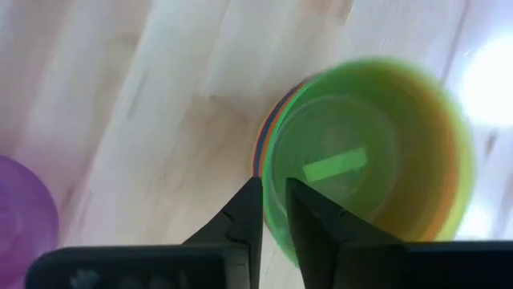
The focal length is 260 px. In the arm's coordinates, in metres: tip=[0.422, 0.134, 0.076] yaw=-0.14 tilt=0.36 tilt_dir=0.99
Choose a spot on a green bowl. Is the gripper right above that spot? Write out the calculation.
Green bowl: at (337, 120)
Where the gripper would land: (254, 166)
Error right in the image: about 0.050 m
Error up in the image: about 0.031 m
Image right, in the arm's axes = (cos(yaw), sin(yaw)) = (cos(-0.14), sin(-0.14)) = (0.990, -0.140)
Image up, in the arm's axes = (-sin(yaw), cos(yaw)) = (0.140, 0.990)
Move = error right * image right + error up * image up = 0.050 * (0.990, -0.140) + 0.031 * (0.140, 0.990) = (0.054, 0.024) m
Goal = tip + move = (0.422, 0.134) + (0.054, 0.024) = (0.476, 0.158) m
Length of the move = sqrt(0.054^2 + 0.024^2) = 0.059 m
Lined up (within 0.02 m)? 0.059 >= 0.02, so no
